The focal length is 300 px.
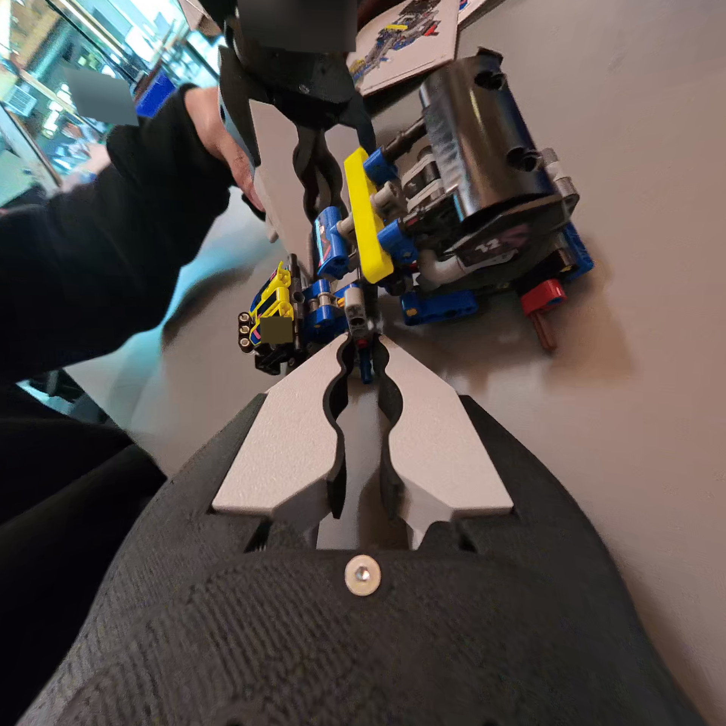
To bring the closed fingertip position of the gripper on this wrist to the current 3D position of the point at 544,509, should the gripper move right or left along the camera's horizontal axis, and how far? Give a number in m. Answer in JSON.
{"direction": "right", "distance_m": 0.038}

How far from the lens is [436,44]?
0.23m

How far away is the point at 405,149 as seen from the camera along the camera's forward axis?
0.345 ft

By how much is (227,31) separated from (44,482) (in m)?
0.31

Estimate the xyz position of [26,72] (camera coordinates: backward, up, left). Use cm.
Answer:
(-370.5, 353.9, 409.1)

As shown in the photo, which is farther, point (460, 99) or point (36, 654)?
point (36, 654)

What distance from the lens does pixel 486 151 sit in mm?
80

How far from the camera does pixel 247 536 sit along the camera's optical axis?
58 millimetres

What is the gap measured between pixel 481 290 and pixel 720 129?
10.0 centimetres

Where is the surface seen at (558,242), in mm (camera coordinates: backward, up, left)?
(-111, 44, -71)

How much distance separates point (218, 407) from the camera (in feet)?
0.81

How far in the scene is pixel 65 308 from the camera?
28.0 cm

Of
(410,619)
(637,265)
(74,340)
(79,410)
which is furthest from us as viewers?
(79,410)

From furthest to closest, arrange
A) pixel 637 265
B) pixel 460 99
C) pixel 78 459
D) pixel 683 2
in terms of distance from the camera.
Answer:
pixel 78 459, pixel 683 2, pixel 637 265, pixel 460 99

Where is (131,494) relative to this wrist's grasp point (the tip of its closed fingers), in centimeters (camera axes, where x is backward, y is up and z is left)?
(-8.1, -11.5, 17.8)

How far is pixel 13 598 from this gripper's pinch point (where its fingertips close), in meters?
0.22

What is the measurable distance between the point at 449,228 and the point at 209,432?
23.0cm

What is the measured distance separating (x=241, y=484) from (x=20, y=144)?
176.1 cm

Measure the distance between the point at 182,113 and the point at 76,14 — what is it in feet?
18.51

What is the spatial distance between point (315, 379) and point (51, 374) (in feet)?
5.21

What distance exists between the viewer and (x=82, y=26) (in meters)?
3.40

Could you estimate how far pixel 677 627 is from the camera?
7.9cm

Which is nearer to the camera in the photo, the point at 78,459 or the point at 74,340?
the point at 78,459

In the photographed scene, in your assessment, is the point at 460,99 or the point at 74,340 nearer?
the point at 460,99

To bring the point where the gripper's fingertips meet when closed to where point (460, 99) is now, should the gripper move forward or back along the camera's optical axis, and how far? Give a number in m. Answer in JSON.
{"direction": "back", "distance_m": 0.066}

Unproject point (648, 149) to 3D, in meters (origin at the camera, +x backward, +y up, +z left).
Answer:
(-0.125, 0.088, -0.117)

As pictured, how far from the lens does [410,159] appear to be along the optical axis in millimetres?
214
